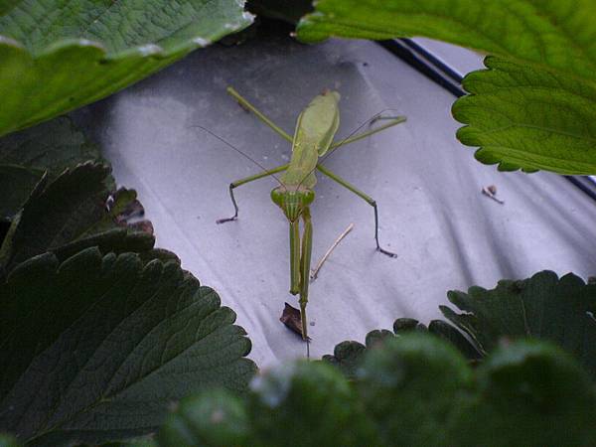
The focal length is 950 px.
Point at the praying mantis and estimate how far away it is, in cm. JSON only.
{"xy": [305, 180], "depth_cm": 27.1}
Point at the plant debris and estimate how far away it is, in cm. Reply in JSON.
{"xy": [329, 252], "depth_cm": 25.9}
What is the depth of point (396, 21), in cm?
15.2
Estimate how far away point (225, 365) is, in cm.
17.4
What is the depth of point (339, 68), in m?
0.302
